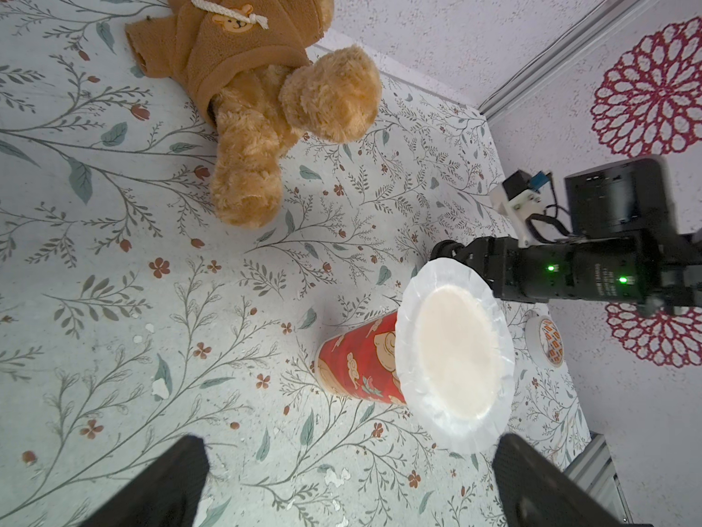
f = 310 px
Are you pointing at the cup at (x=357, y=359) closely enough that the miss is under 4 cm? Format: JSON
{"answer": false}
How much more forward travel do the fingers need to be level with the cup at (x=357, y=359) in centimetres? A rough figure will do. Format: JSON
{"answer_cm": 14}
